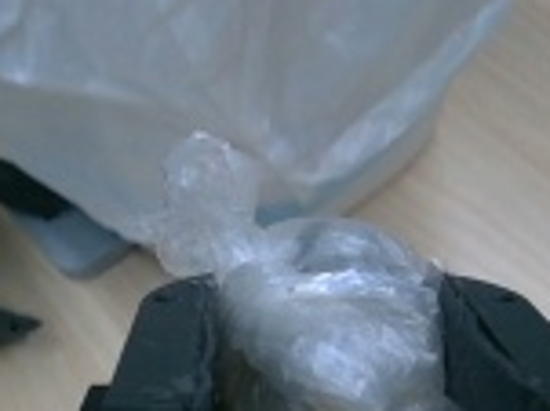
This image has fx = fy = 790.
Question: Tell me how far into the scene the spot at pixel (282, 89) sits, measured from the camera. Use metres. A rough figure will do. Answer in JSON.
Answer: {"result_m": 0.25}

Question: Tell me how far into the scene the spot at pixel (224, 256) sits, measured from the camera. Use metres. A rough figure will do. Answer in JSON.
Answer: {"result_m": 0.12}

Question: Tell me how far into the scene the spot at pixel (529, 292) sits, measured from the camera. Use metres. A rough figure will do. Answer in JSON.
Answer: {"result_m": 0.33}

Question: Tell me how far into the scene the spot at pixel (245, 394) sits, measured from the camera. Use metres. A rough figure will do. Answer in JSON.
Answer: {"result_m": 0.10}

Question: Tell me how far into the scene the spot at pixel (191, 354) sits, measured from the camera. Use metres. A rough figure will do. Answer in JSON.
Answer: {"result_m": 0.08}

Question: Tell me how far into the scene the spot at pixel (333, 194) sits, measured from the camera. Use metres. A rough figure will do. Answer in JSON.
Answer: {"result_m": 0.31}

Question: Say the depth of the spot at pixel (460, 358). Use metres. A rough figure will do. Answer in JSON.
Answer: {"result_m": 0.09}

